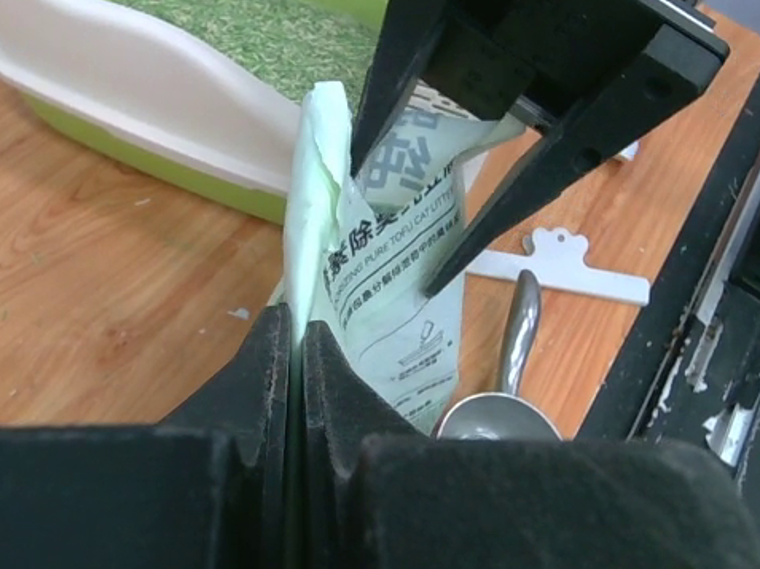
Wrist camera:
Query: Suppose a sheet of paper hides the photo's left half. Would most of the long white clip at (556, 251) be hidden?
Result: No.
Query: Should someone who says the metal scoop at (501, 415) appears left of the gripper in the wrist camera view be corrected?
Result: Yes.
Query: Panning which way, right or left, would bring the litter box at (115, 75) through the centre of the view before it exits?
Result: Left.
